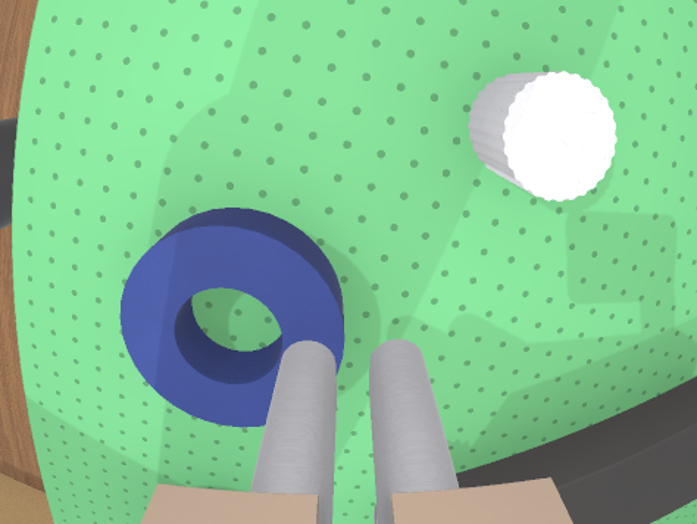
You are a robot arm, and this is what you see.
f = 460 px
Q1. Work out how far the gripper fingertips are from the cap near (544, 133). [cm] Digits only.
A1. 7.2

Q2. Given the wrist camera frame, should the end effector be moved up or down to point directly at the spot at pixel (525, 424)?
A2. down

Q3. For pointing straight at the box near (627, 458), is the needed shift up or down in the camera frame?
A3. down

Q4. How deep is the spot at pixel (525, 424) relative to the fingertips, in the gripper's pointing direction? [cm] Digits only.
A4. 4.8

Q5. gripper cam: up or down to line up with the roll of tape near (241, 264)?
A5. up

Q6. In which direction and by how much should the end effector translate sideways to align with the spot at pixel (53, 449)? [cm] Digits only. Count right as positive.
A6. -13.7

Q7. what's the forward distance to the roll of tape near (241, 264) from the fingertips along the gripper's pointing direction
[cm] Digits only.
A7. 2.3

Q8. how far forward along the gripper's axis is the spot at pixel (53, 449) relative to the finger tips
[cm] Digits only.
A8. 4.3

